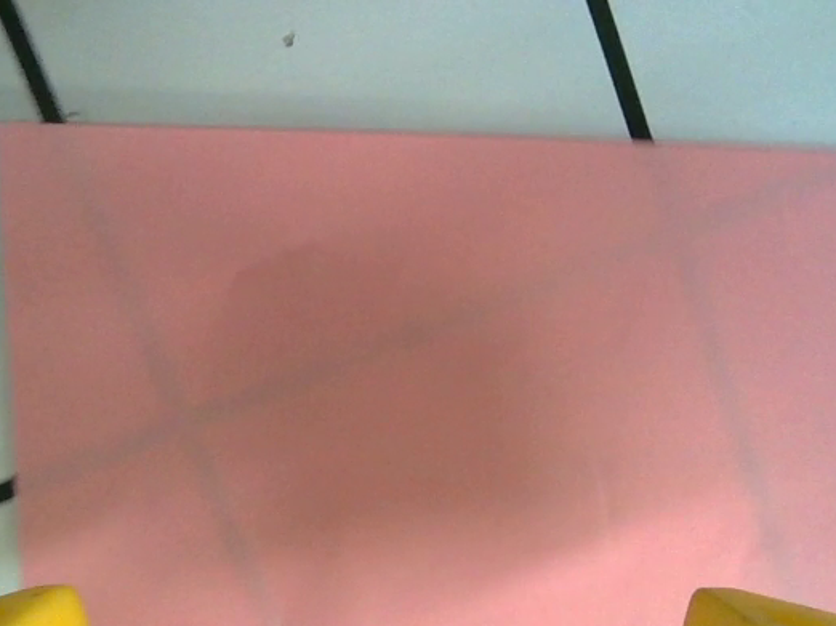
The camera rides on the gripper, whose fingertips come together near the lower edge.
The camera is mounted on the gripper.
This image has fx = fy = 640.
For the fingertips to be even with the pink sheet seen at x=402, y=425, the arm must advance 3.7cm.
